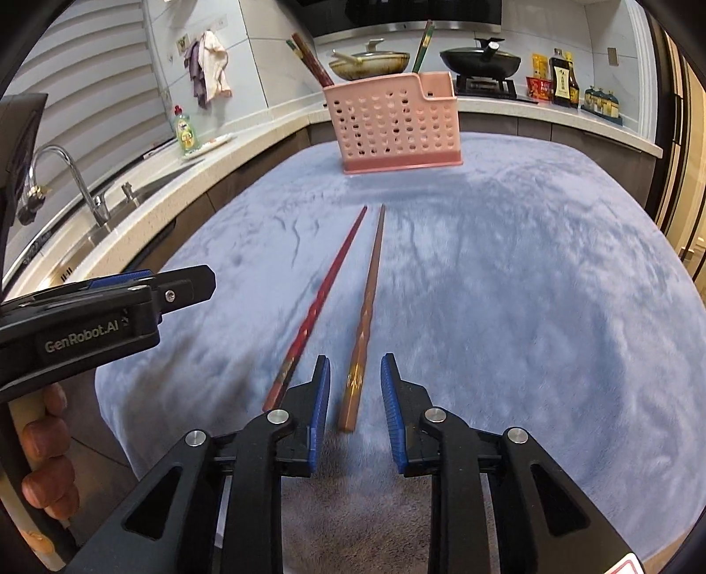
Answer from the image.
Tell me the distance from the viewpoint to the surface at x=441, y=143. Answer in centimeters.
33.5 cm
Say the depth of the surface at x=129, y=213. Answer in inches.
23.8 in
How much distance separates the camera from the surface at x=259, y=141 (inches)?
22.2 in
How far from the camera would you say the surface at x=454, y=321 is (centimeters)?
16.9 cm
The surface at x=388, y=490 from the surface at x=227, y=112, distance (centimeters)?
116.1 cm
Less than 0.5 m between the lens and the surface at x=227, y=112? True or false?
false
